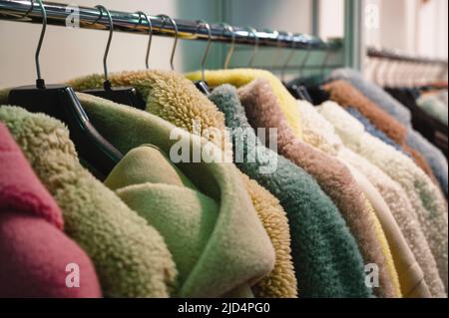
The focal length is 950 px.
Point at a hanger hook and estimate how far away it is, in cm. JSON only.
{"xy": [109, 41], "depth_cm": 147.1}
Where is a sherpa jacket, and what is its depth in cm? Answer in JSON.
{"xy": [205, 125], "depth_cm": 129.2}
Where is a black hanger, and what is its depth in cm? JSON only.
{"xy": [107, 86], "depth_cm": 139.5}
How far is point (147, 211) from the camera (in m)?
1.10
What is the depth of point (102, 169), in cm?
122.1
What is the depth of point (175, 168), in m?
1.17
